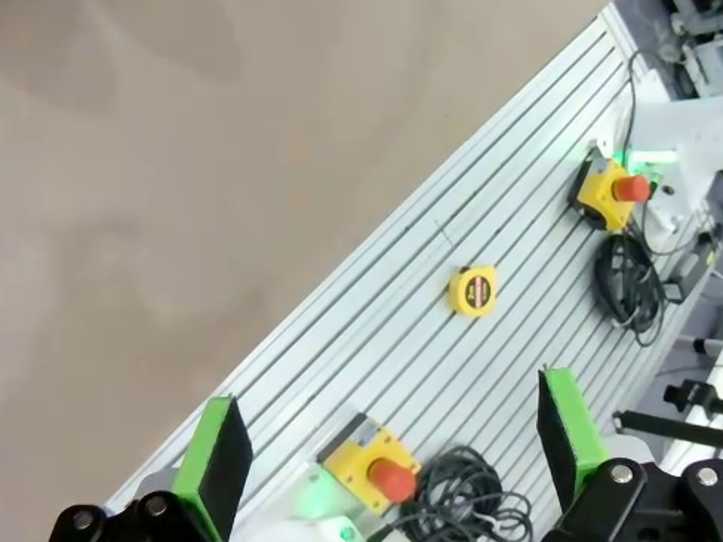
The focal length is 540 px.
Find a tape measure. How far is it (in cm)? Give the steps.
Position in the image: (473, 288)
Opposite edges: (472, 268), (472, 316)
Apparent size = 316 − 268 = 48 px
Actual size ≈ 5.6 cm
Distance = focal length × actual size ÷ apparent size = 540 × 5.6 ÷ 48 = 63.0 cm
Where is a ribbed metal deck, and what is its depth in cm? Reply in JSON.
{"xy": [377, 345], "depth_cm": 59.8}
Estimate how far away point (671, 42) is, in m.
2.194
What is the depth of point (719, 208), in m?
2.419
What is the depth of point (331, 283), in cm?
57.0
